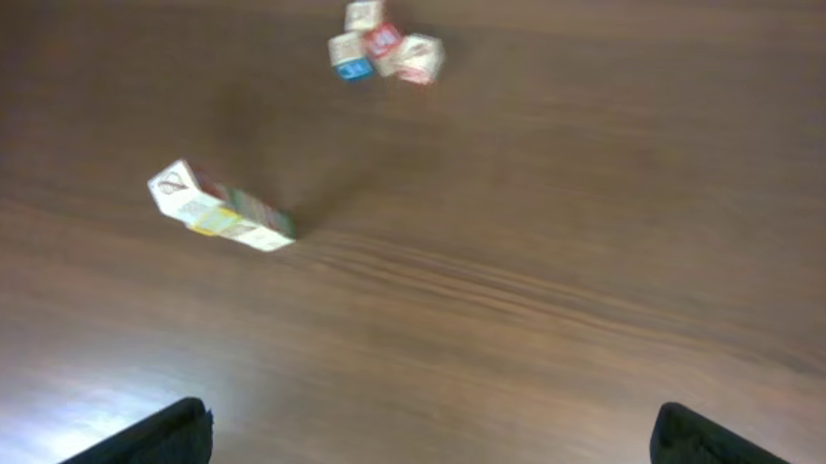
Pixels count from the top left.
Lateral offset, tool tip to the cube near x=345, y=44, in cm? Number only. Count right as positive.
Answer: -8.6
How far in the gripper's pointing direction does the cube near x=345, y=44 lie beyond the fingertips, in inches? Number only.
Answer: 16.9
